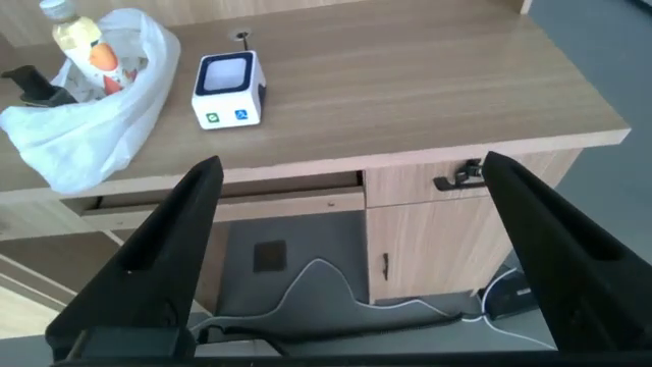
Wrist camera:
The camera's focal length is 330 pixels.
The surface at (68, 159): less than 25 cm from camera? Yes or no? No.
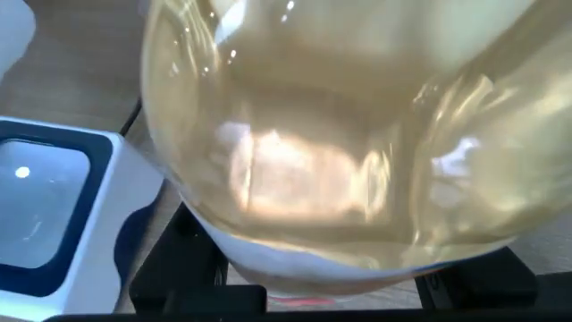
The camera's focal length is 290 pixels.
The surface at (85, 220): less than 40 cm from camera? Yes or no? Yes.
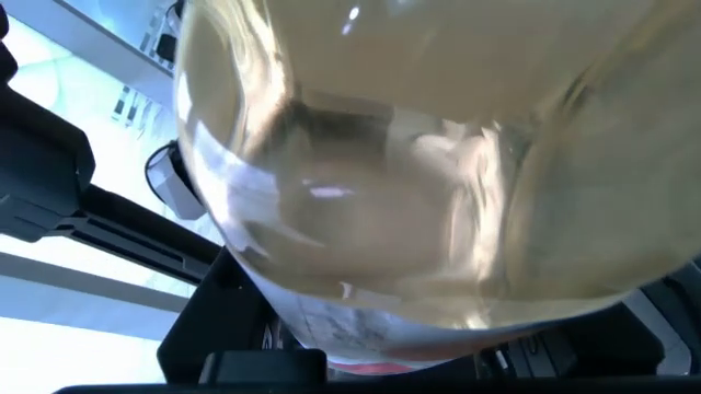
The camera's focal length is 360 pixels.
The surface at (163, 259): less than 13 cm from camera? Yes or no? No.
